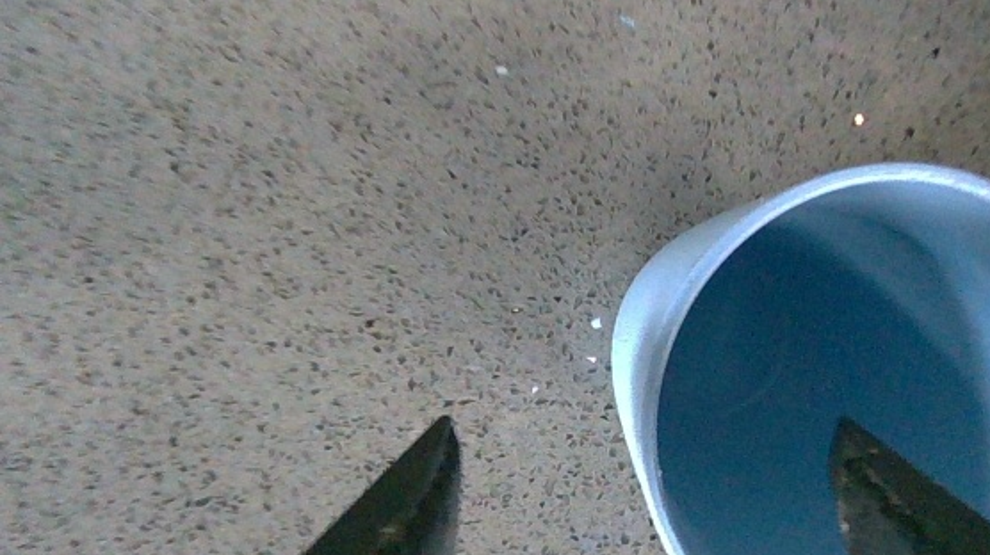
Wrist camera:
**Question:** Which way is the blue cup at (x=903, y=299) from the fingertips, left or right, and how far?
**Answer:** Right by 6.1 centimetres.

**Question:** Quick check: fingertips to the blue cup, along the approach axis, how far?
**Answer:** Roughly 5.0 centimetres.

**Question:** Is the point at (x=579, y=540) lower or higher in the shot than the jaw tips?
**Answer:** Lower.

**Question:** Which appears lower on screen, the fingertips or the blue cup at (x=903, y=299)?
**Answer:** The fingertips.

